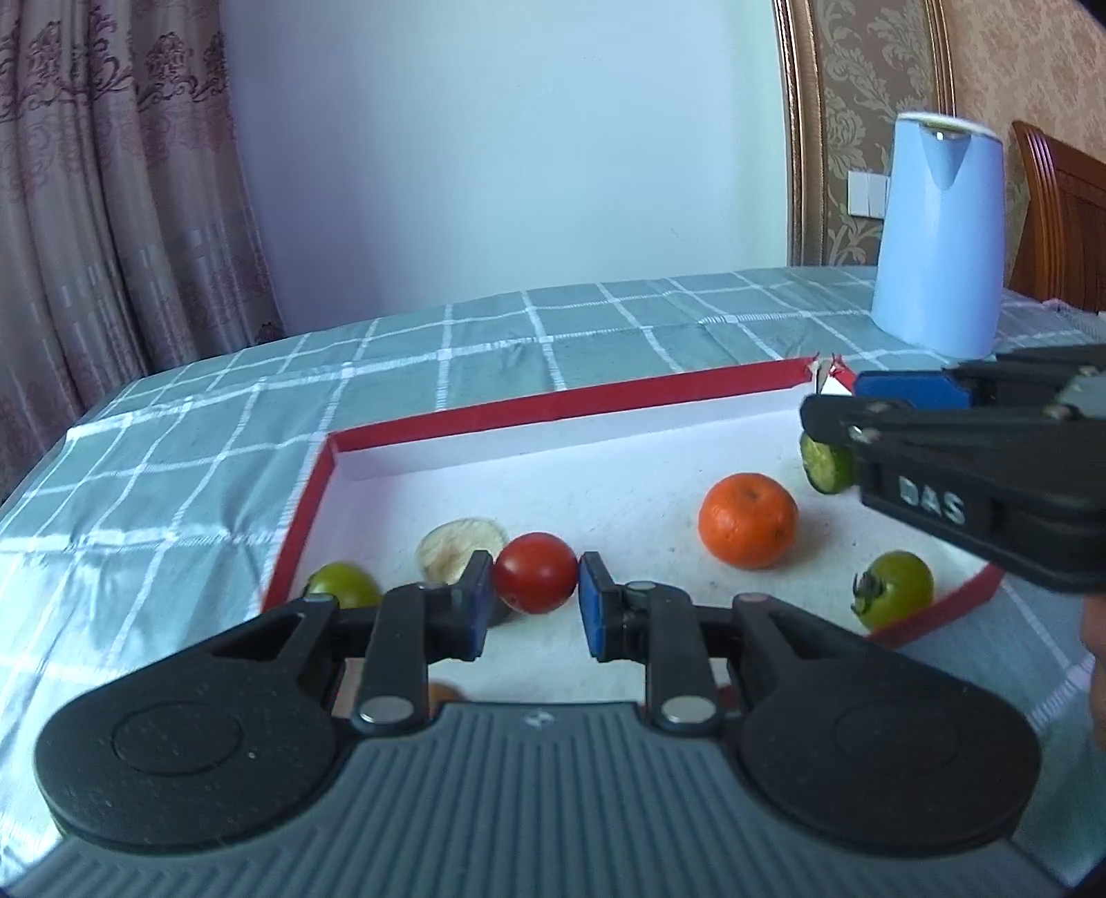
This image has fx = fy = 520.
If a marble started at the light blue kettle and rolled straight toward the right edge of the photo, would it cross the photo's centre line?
no
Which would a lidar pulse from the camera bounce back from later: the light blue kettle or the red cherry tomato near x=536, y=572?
the light blue kettle
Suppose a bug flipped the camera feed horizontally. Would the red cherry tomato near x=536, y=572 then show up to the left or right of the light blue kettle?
right
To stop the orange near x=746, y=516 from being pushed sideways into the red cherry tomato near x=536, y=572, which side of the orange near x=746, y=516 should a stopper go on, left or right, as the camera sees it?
left
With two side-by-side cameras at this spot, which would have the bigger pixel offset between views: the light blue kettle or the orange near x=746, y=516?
the orange
